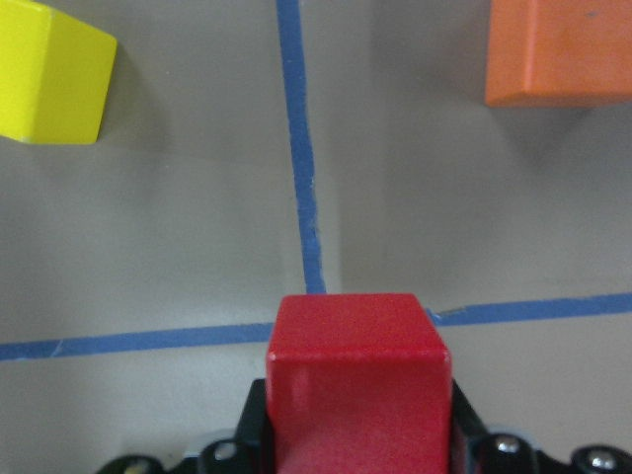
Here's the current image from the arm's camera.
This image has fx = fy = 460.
<question>Say the depth of the point at 171,438. Answer in centimetres. Tell me briefly.</question>
<answer>27.5 cm from the camera.</answer>
<question>So how far away from us is the point at 142,362 in this picture? Answer in centimetres. Tell me briefly.</question>
<answer>Roughly 26.5 cm.</answer>
<question>Along the viewing direction, how far away is the point at 146,84? Answer in centimetres. Answer in a sentence.</question>
<answer>Its depth is about 23.4 cm.</answer>
<question>Tell which is farther away: the point at 19,346 or the point at 434,447. Answer in a sentence.</question>
<answer>The point at 19,346 sits farther back.</answer>
<question>Is the point at 285,417 nearer the camera than the point at 361,199, or is it the reverse? Answer in a sentence.</question>
<answer>It looks like the point at 285,417 is nearer.</answer>
<question>Compute the norm of the vector from the point at 285,417 to the point at 146,84. Answer in centimetres. Tell me briefly.</question>
<answer>Estimated: 18.5 cm.</answer>
